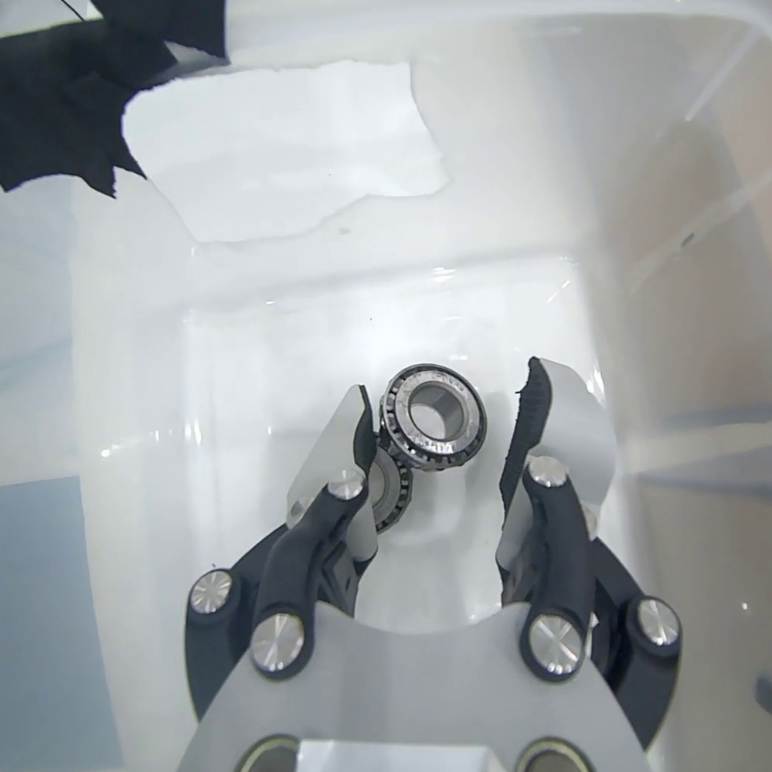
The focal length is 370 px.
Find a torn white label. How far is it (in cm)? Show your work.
Position in the image: (284, 149)
Endpoints: (143, 169), (427, 131)
Size in pixels = √((427 - 143)² + (169 - 131)²) = 287 px
Physical size ≈ 6.9 cm
Depth = focal length × physical size / size in pixels = 370 × 6.9 / 287 = 8.9 cm
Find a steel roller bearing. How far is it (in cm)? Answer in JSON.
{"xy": [431, 418], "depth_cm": 13.4}
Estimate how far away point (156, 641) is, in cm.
13.6
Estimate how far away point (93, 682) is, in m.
0.13
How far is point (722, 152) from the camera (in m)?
0.08
